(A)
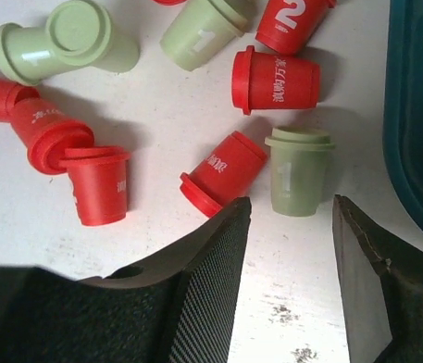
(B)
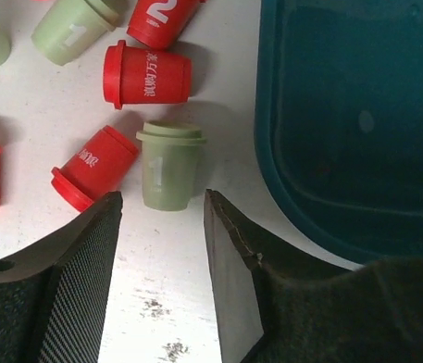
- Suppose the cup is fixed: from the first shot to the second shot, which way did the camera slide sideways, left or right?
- right
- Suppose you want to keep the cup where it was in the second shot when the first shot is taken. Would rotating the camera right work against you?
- no
